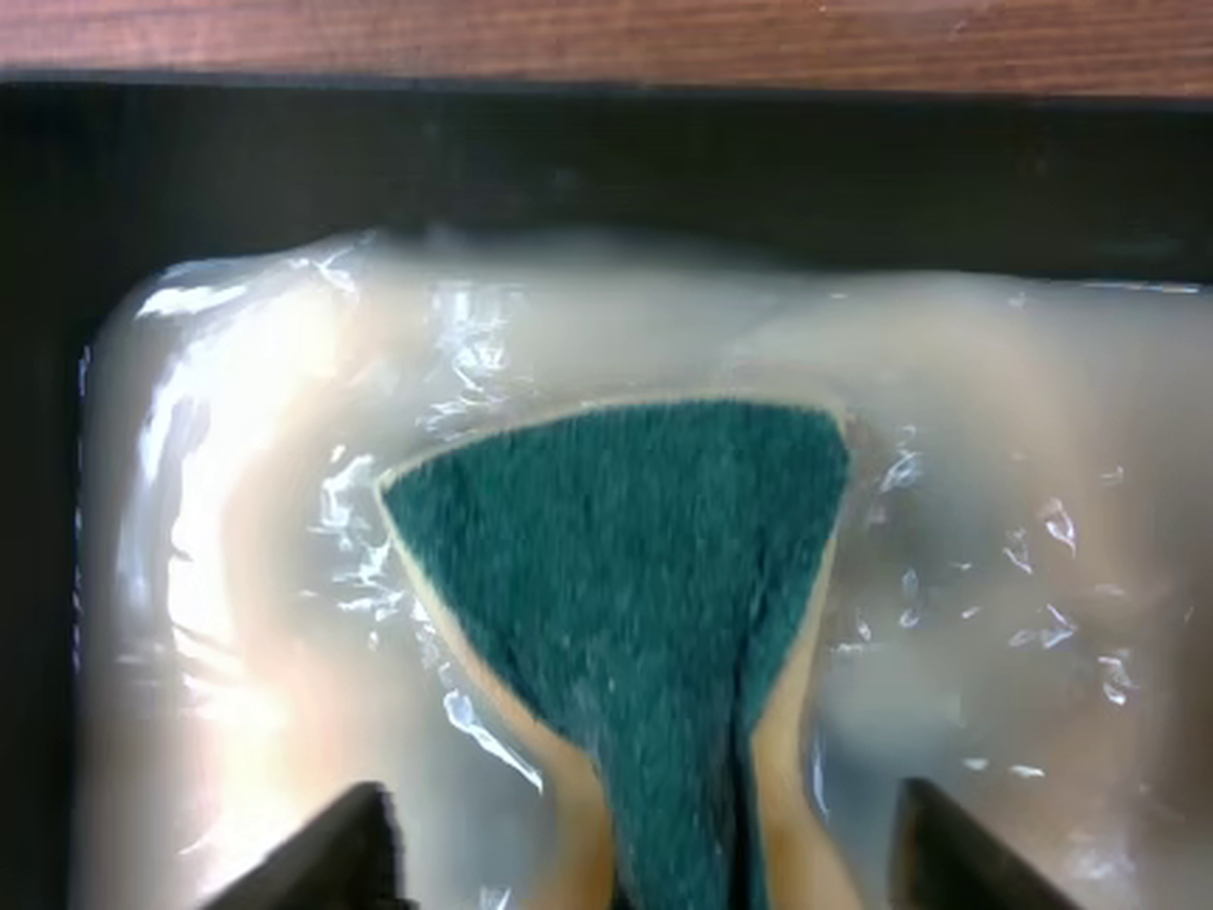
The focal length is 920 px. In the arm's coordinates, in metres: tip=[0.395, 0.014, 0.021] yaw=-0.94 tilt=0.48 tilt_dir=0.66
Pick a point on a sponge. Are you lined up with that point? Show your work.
Sponge: at (619, 532)
Spot straight below the gripper: (637, 829)
Gap right in the picture ~ -0.002 m
Gap up in the picture ~ 0.031 m
Picture right, in the arm's axes = (cos(yaw), sin(yaw)) = (cos(-0.94), sin(-0.94)) = (0.590, -0.808)
Picture up, in the arm's axes = (-sin(yaw), cos(yaw)) = (0.808, 0.590)
Move = gap right * picture right + gap up * picture up = -0.002 * (0.590, -0.808) + 0.031 * (0.808, 0.590) = (0.024, 0.020) m
New position = tip + move = (0.395, 0.014) + (0.024, 0.020) = (0.419, 0.034) m
Length of the move = sqrt(0.024**2 + 0.020**2) = 0.031 m
Lined up (within 0.02 m)? 0.031 >= 0.02, so no
